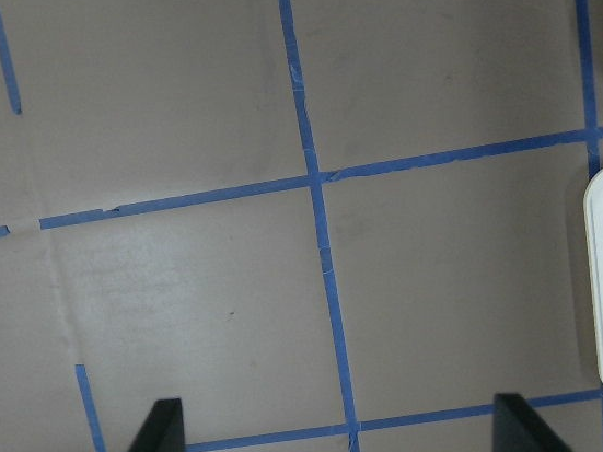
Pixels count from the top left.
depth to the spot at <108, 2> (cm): 42.0
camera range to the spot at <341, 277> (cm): 45.7
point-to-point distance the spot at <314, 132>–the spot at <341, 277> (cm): 13.0
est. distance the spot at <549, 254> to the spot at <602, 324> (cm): 8.1
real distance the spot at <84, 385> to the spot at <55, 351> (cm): 4.3
